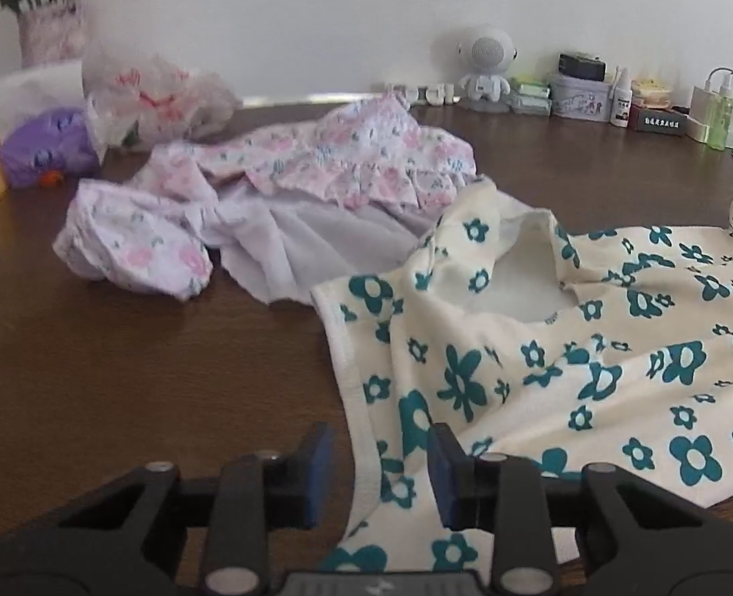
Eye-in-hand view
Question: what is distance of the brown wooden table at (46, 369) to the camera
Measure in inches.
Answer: I'd estimate 9.9 inches.

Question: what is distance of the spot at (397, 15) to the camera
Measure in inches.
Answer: I'd estimate 27.1 inches.

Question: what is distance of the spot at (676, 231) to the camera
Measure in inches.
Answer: I'd estimate 14.0 inches.

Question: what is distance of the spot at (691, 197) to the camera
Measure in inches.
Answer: I'd estimate 17.7 inches.

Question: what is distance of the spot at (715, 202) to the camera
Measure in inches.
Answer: I'd estimate 17.5 inches.

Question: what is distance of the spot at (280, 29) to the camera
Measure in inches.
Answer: I'd estimate 27.6 inches.

